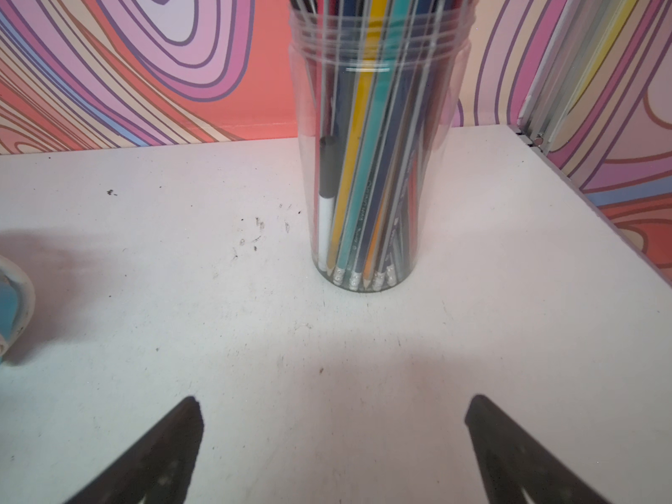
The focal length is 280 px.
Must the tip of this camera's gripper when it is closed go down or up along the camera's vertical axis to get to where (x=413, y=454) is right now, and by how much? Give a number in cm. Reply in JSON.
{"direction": "down", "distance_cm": 4.3}

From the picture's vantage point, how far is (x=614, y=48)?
0.294 m

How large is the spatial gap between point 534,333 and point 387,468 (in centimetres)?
12.4

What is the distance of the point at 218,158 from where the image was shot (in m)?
0.343

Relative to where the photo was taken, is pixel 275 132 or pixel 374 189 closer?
pixel 374 189

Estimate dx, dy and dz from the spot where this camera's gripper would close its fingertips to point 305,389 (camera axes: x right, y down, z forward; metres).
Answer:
(-0.017, 0.023, 0.066)

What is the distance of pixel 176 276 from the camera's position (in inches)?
8.64

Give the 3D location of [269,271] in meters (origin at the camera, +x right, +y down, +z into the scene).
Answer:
(-0.053, 0.014, 0.220)

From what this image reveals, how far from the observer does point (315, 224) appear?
19.2cm

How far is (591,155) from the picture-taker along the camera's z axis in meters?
0.331

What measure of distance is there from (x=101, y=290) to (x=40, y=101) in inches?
13.44

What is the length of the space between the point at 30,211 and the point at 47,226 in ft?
0.141

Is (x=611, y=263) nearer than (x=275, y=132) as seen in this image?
Yes

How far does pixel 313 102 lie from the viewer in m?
0.138

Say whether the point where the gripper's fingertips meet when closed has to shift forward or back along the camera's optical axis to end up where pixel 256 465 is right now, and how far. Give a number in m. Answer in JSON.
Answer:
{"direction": "forward", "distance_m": 0.043}

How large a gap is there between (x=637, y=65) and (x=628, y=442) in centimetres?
32.1

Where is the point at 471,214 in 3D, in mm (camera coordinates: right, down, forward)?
(124, -32, 262)

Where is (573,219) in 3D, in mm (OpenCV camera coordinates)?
(211, -27, 253)

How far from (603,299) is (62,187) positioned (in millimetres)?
513

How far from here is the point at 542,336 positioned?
0.183m

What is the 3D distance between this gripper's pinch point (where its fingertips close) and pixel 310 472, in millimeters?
65

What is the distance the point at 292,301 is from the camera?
20.1cm

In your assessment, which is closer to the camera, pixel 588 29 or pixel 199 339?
pixel 199 339

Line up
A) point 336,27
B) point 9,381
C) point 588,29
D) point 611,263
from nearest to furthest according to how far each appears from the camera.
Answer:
point 336,27 < point 9,381 < point 611,263 < point 588,29

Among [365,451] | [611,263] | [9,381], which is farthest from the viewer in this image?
[611,263]

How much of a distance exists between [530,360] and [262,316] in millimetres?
171

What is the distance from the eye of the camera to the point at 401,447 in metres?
0.142
